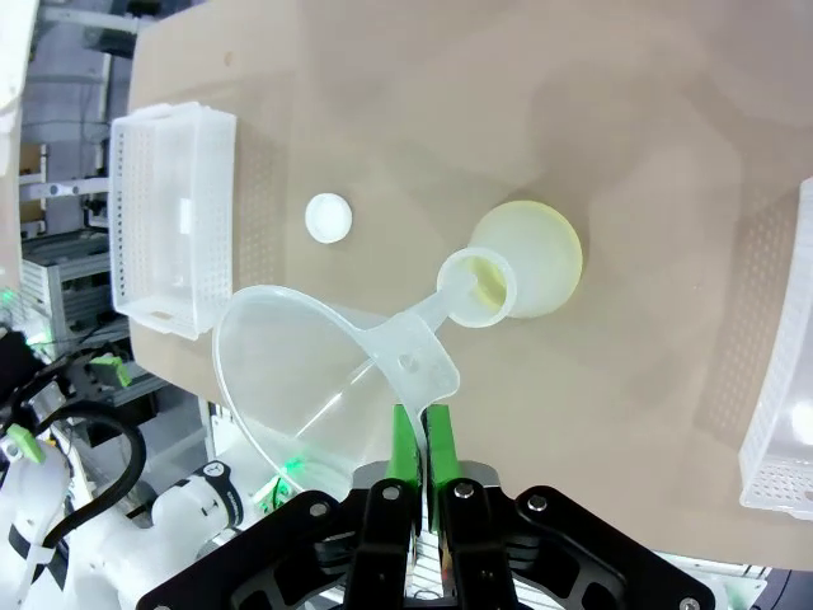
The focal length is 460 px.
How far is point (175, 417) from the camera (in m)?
2.137
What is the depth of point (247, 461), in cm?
76.3
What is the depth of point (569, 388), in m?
0.421
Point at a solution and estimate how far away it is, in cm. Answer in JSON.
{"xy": [548, 254], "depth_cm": 34.2}
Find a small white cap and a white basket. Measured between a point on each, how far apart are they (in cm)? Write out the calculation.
Small white cap: pixel (328, 217), depth ≈ 48.6 cm
White basket: pixel (173, 217), depth ≈ 60.9 cm
Offset in the image plane ≈ 26.3 cm
Depth offset = 60.9 - 48.6 = 12.3 cm
Total distance = √(offset in the image plane² + depth offset²) = √(26.3² + 12.3²) = 29.0 cm
